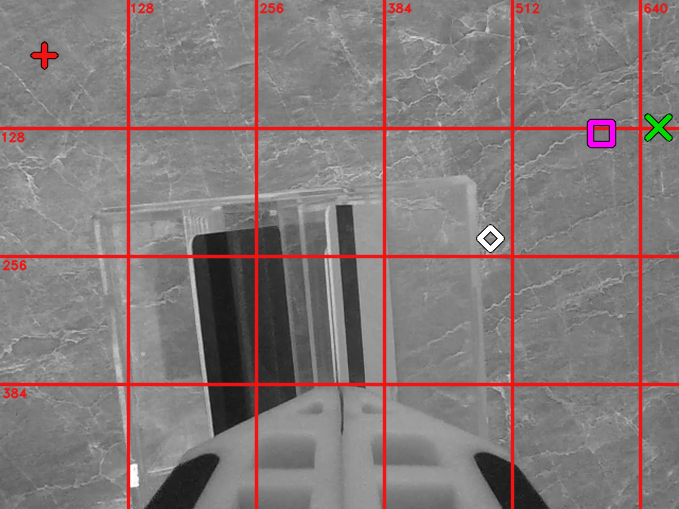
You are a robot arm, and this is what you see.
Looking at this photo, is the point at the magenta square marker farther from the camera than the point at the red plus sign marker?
Yes
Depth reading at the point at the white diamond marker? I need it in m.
~0.176m
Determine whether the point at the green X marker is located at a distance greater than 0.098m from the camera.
Yes
